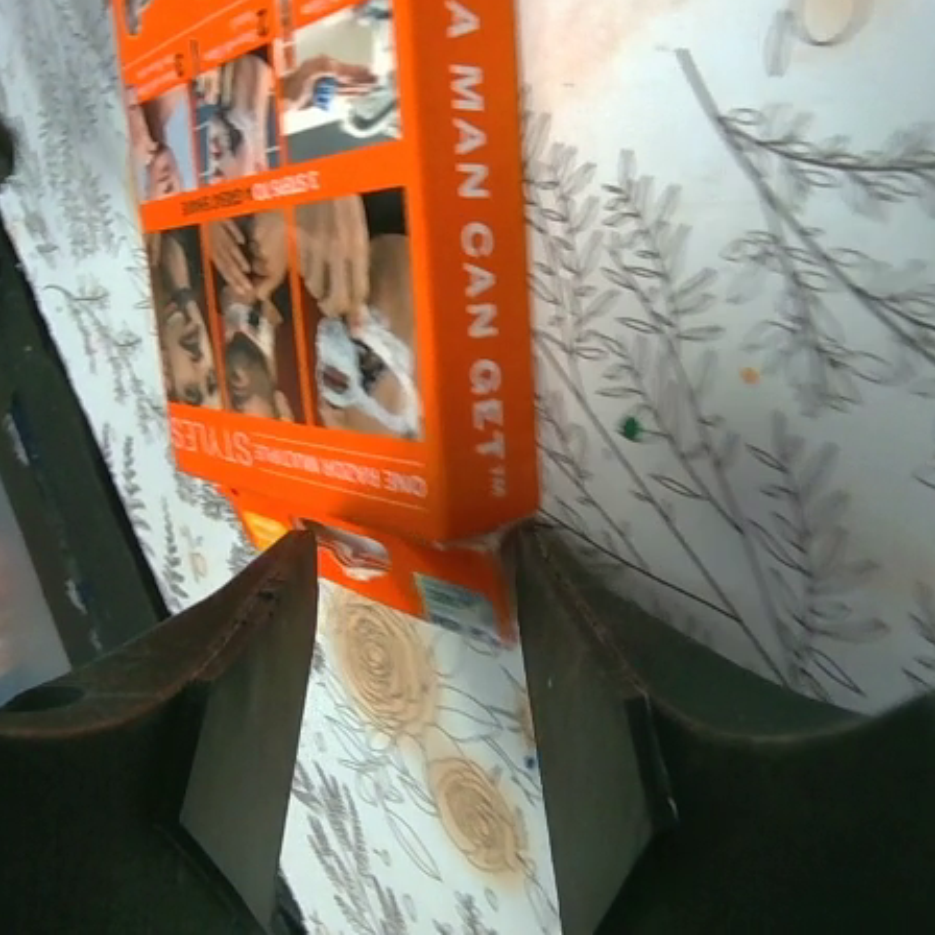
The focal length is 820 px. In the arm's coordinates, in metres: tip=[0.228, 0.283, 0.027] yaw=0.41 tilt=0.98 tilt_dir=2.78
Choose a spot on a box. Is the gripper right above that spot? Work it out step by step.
Box: at (322, 80)
Going straight down, the gripper lands at: (419, 548)
Gap right in the image ≈ -0.012 m
Gap up in the image ≈ 0.080 m
Image right, in the arm's axes = (cos(yaw), sin(yaw)) = (cos(0.41), sin(0.41)) = (0.917, 0.399)
Image up, in the arm's axes = (-sin(yaw), cos(yaw)) = (-0.399, 0.917)
Move = gap right * image right + gap up * image up = -0.012 * (0.917, 0.399) + 0.080 * (-0.399, 0.917) = (-0.043, 0.069) m
Goal = tip + move = (0.228, 0.283) + (-0.043, 0.069) = (0.185, 0.352) m
Distance to move = sqrt((-0.043)^2 + 0.069^2) = 0.081 m
Lined up (within 0.02 m)? 0.081 >= 0.02, so no
